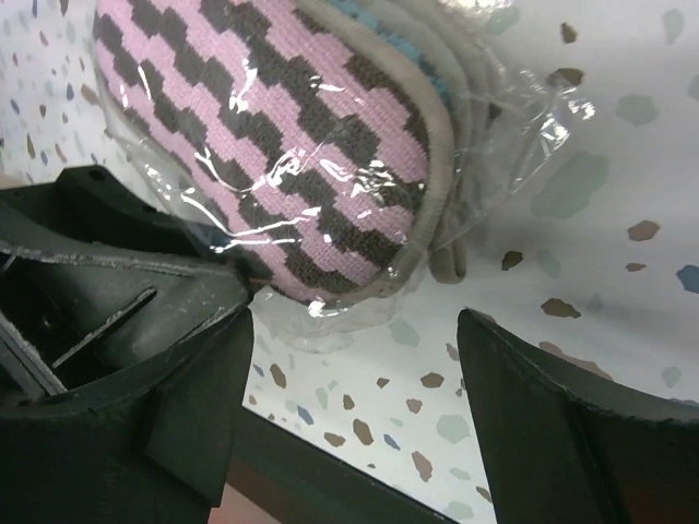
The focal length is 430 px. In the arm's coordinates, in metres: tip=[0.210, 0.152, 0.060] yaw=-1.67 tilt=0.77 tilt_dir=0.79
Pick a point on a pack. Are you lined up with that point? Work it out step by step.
Pack: at (273, 153)
Spot straight below the gripper: (427, 270)
Error right in the image ≈ -0.019 m
Error up in the image ≈ 0.056 m
Image right, in the arm's axes = (cos(yaw), sin(yaw)) = (cos(-1.67), sin(-1.67)) = (-0.099, -0.995)
Image up, in the arm's axes = (-sin(yaw), cos(yaw)) = (0.995, -0.099)
Move = error right · image right + error up · image up = -0.019 · (-0.099, -0.995) + 0.056 · (0.995, -0.099) = (0.058, 0.013) m
Target = tip + move = (0.210, 0.152) + (0.058, 0.013) = (0.268, 0.165) m
Length of the move = √(0.058² + 0.013²) = 0.059 m
Lined up (within 0.02 m)? 0.059 ≥ 0.02, so no
